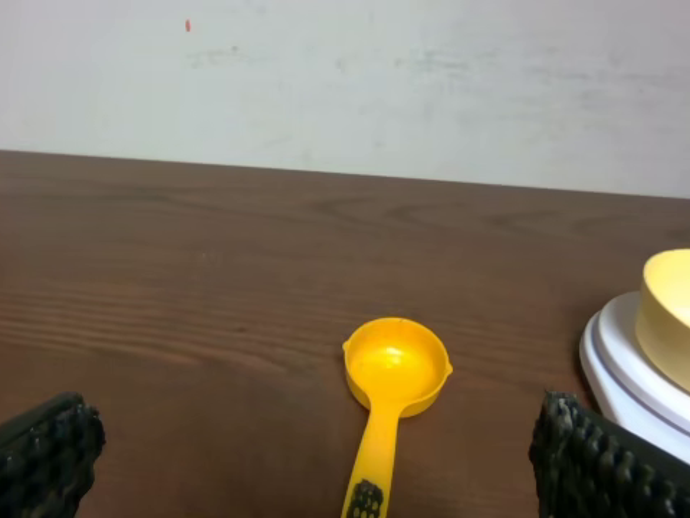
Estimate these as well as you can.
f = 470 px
Input: Give an estimate of the distance between the spot at (x=325, y=114) and the spot at (x=437, y=288).
a: 51.7 centimetres
b: 189.0 centimetres
c: 27.0 centimetres
d: 98.9 centimetres
Output: c
Input: Give an estimate of the distance between the spot at (x=170, y=284) and the spot at (x=35, y=392).
a: 21.0 centimetres
b: 33.3 centimetres
c: 13.2 centimetres
d: 8.3 centimetres
Output: c
Input: Give an estimate of the distance between the spot at (x=76, y=238) and the spot at (x=160, y=170).
a: 9.2 centimetres
b: 4.9 centimetres
c: 2.6 centimetres
d: 17.3 centimetres
Output: d
